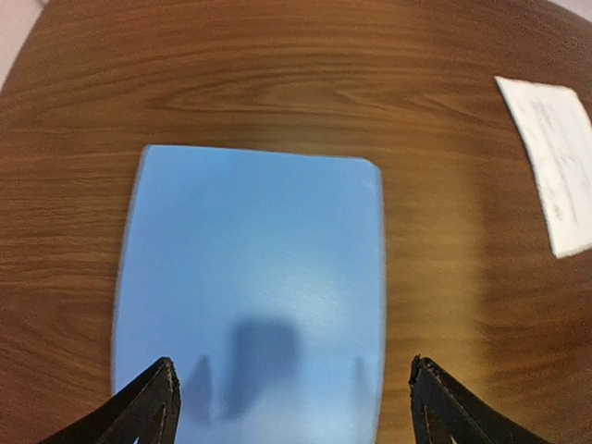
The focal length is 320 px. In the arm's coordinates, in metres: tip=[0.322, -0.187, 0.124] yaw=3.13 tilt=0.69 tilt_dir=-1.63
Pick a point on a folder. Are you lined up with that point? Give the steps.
Folder: at (254, 277)
Where the gripper would land if it went straight down: (289, 346)
Error right in the image: about -0.020 m
Error up in the image: about 0.040 m
Image right, in the arm's axes = (cos(yaw), sin(yaw)) = (cos(3.13), sin(3.13)) = (-1.000, 0.012)
Image up, in the arm's axes = (-sin(yaw), cos(yaw)) = (-0.012, -1.000)
Move = error right * image right + error up * image up = -0.020 * (-1.000, 0.012) + 0.040 * (-0.012, -1.000) = (0.020, -0.040) m
New position = tip + move = (0.322, -0.187) + (0.020, -0.040) = (0.342, -0.227) m
Length of the move = sqrt(0.020^2 + (-0.040)^2) = 0.045 m
Lined up (within 0.02 m)? 0.045 >= 0.02, so no
